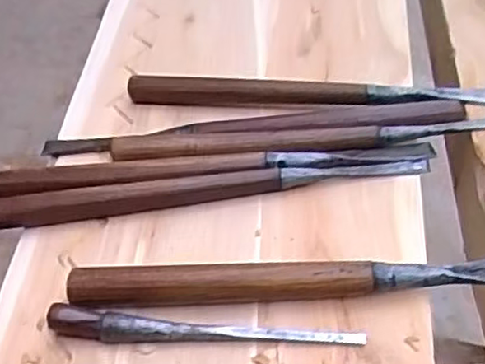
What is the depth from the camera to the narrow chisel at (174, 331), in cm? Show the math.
Edge pixels: (47, 313), (364, 345)
True span parallel to the image plane: about 14.6 cm
Apparent span = sqrt((364 - 47)^2 + (345 - 313)^2) = 319 px
Focal length: about 650 px
Distance = focal length * true span / apparent span = 650 * 14.6 / 319 = 29.7 cm
